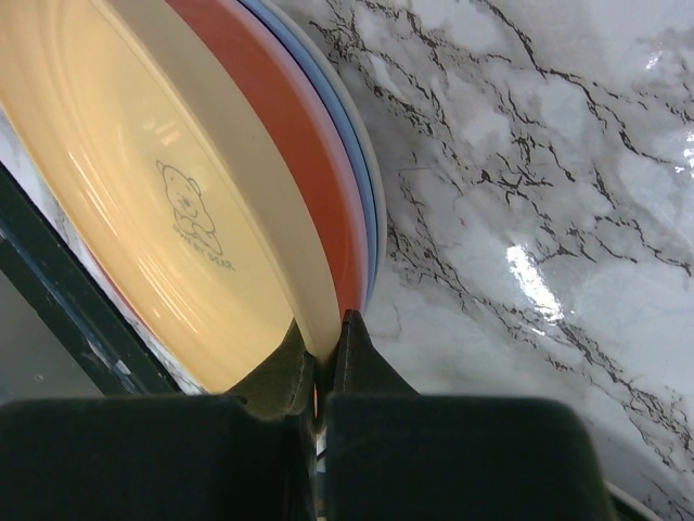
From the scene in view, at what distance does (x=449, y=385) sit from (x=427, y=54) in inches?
6.23

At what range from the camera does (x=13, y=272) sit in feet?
1.344

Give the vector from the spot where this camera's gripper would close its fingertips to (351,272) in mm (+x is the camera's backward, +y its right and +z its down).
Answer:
(13, 7, -16)

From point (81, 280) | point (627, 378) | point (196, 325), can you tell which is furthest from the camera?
point (81, 280)

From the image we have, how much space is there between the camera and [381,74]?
16.7 cm

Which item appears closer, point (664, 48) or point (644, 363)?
point (664, 48)

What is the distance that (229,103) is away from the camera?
0.273 feet

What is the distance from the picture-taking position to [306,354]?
0.333 ft

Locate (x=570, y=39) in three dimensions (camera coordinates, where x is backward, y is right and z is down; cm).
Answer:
(-13.4, 7.0, -7.1)

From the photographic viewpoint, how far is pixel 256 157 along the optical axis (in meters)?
0.085

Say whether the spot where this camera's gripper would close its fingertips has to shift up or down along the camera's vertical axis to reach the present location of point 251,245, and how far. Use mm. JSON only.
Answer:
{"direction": "up", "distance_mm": 26}

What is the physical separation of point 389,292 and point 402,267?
0.017 m

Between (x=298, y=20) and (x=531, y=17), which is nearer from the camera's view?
(x=531, y=17)

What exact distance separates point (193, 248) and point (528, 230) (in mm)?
141

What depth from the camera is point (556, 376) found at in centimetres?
19.2

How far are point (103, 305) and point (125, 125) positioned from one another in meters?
0.251

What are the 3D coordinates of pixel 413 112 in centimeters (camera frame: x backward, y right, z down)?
(-16.7, 2.5, -5.9)

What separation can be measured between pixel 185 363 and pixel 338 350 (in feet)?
0.486

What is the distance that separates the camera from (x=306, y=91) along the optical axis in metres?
0.121

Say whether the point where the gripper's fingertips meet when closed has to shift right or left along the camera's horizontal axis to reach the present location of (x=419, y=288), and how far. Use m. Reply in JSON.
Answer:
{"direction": "right", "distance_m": 0.039}

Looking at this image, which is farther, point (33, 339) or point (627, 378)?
point (33, 339)

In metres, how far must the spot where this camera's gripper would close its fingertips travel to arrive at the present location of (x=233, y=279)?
0.053

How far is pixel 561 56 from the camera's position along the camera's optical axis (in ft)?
0.451

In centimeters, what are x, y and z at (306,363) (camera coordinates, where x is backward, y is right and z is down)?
(-9.6, -1.0, 2.3)

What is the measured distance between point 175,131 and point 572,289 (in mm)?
161

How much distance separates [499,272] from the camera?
18.2cm

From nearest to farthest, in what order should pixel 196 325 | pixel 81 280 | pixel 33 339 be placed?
pixel 196 325
pixel 81 280
pixel 33 339
